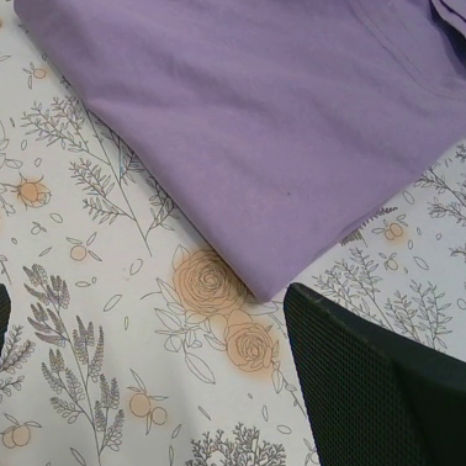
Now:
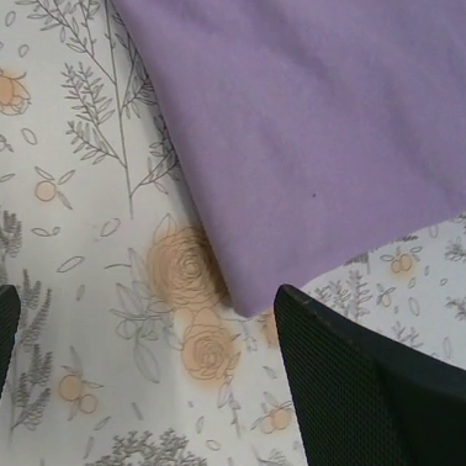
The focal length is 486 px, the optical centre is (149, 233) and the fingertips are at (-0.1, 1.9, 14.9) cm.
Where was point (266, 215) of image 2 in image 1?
[256, 218]
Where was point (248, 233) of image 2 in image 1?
[245, 234]
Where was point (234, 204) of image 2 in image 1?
[227, 217]
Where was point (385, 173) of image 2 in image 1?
[343, 163]
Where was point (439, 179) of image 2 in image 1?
[388, 153]
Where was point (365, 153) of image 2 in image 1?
[319, 153]
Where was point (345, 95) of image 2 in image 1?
[285, 117]
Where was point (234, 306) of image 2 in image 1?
[257, 297]
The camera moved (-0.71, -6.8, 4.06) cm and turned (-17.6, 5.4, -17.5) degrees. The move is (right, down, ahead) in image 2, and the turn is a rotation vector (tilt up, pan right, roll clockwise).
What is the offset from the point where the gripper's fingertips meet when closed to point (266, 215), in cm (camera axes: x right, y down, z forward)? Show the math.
Same point in image 1: (256, 218)
Lens distortion: small
With the camera's turn undone = (256, 218) rotated by (17.6, -5.4, 17.5) degrees = (236, 94)
Shift in y = 94 - 215 = -121 px
Pixels from centre = 94 - 233 = -139 px
Depth = (focal length * move down - pixels from centre * move ahead) / shift = (486 * (-6.8) - (-139) * 4.06) / (-121) = (-3304.8 - (-564.34)) / (-121) = -2740.46 / (-121) = 22.6 cm
Right of the camera = (x - centre x) * depth / focal length = (266 - 149) * 22.6 / 486 = 5.4 cm
Down from the camera = (y - centre y) * depth / focal length = (215 - 233) * 22.6 / 486 = -0.8 cm
From the fingertips = (right, down, depth) - fingertips = (5.4, -0.8, 22.6) - (-0.1, 1.9, 14.9) = (5.5, -2.7, 7.7) cm
Is that point where the fingertips would close? no
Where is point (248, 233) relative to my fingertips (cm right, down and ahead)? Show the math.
Same point in image 1: (245, 234)
Lens distortion: small
With the camera's turn undone = (245, 234) rotated by (17.6, -5.4, 17.5) degrees = (220, 107)
Shift in y = 107 - 233 = -126 px
Pixels from centre = 107 - 233 = -126 px
Depth = (focal length * move down - pixels from centre * move ahead) / shift = (486 * (-6.8) - (-126) * 4.06) / (-126) = (-3304.8 - (-511.56)) / (-126) = -2793.24 / (-126) = 22.2 cm
Right of the camera = (x - centre x) * depth / focal length = (248 - 149) * 22.2 / 486 = 4.5 cm
Down from the camera = (y - centre y) * depth / focal length = (233 - 233) * 22.2 / 486 = 0.0 cm
From the fingertips = (right, down, depth) - fingertips = (4.5, 0.0, 22.2) - (-0.1, 1.9, 14.9) = (4.6, -1.9, 7.3) cm
Is that point where the fingertips would close? no
